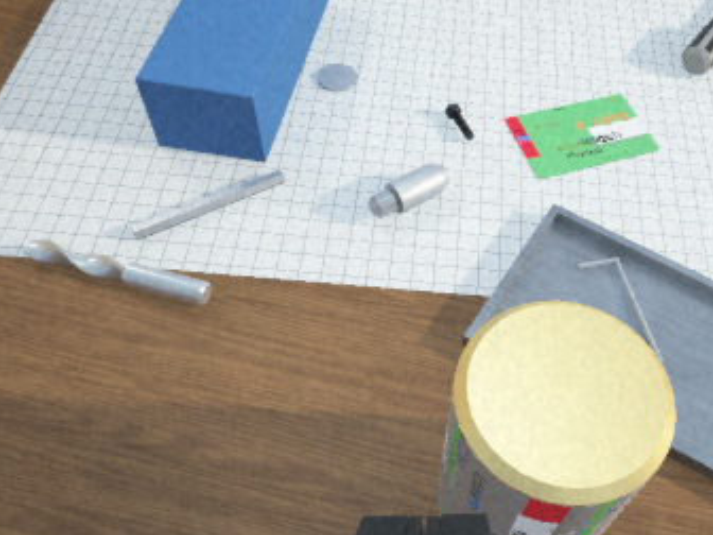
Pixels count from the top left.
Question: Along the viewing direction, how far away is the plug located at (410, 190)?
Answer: about 40.2 cm

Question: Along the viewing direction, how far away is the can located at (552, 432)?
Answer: about 21.8 cm

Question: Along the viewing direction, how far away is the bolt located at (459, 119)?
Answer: about 44.7 cm

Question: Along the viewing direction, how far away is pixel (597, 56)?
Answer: about 49.2 cm

